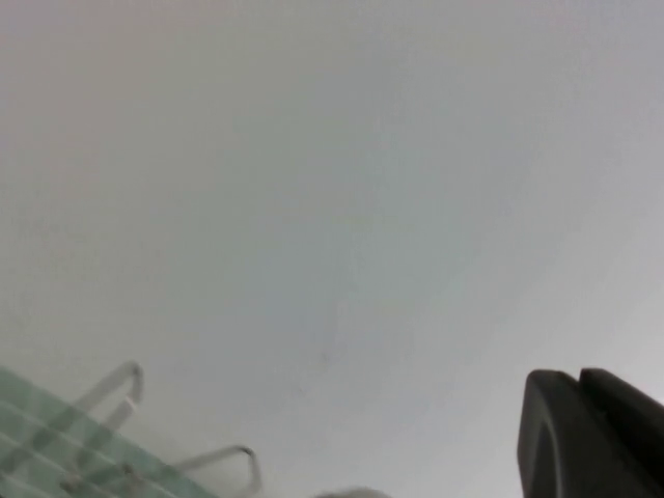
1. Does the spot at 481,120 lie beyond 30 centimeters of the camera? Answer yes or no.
yes
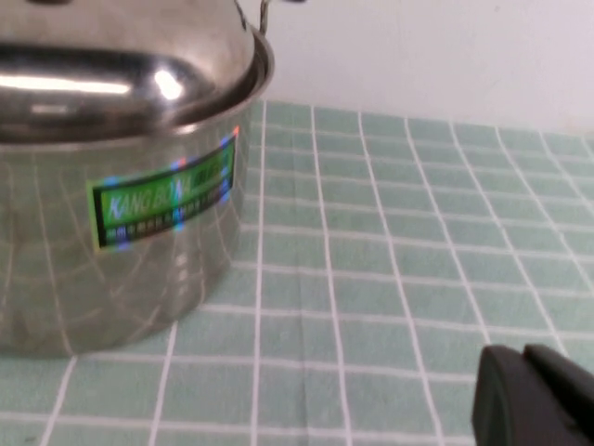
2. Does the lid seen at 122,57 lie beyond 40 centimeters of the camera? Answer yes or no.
no
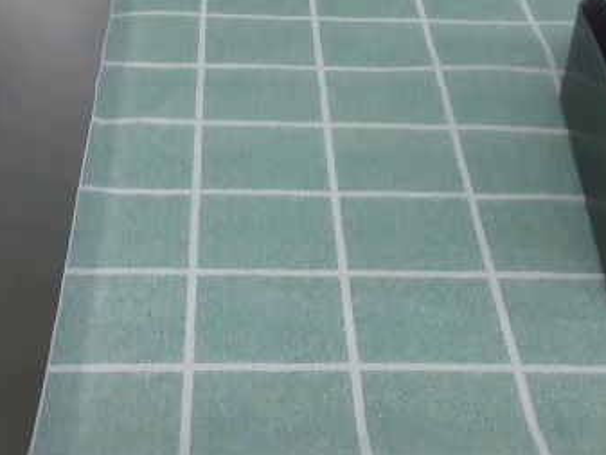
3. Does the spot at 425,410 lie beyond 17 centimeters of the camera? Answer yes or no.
yes
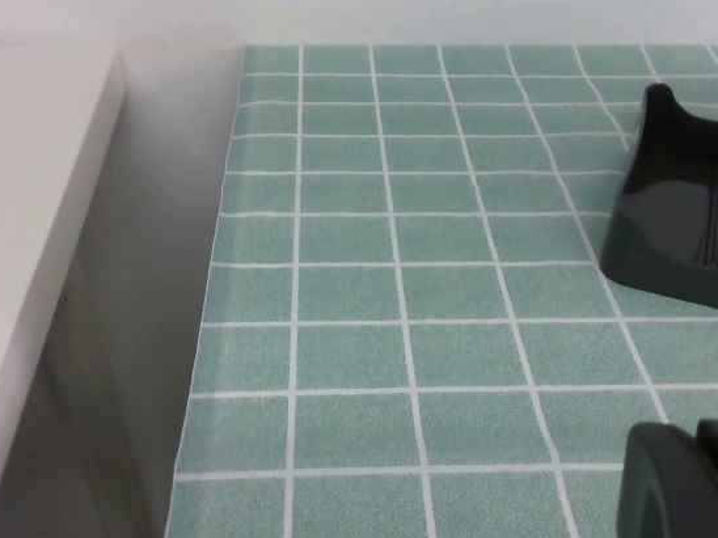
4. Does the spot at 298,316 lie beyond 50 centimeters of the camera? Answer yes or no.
no
